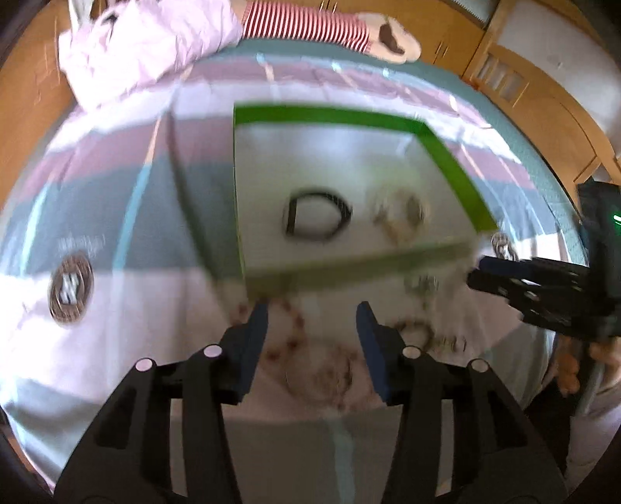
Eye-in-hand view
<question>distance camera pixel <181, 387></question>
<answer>Roughly 6.3 cm.</answer>
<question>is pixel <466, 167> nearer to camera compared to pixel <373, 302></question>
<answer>No.</answer>
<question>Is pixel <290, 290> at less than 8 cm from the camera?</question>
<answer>No.</answer>
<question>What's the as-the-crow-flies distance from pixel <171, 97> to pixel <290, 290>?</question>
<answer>Roughly 42.2 cm.</answer>
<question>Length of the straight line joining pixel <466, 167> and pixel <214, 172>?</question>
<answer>Roughly 45.3 cm.</answer>
